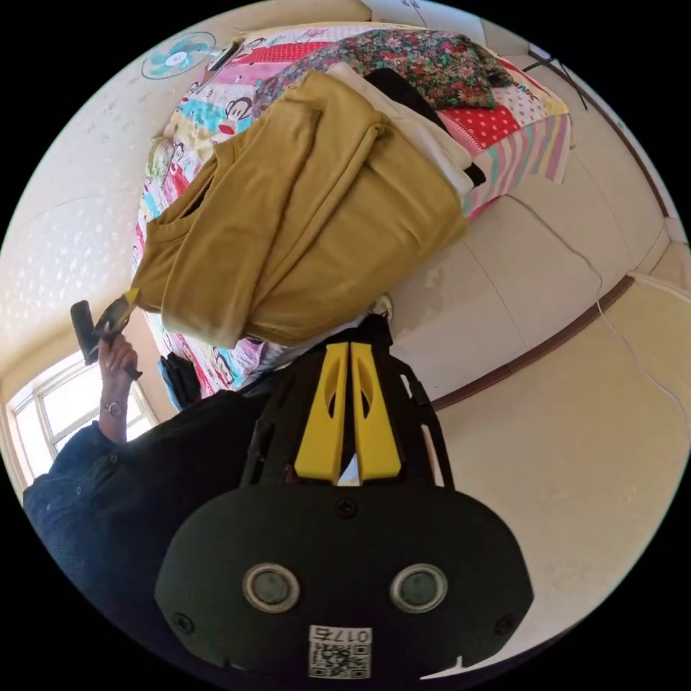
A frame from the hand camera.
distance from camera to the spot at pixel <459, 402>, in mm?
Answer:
roughly 840 millimeters
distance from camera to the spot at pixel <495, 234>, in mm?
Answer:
roughly 598 millimeters
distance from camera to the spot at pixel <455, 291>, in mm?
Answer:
roughly 756 millimeters
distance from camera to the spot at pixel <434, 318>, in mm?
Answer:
roughly 834 millimeters
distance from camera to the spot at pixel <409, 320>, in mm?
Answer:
roughly 884 millimeters
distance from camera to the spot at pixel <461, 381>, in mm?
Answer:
roughly 865 millimeters
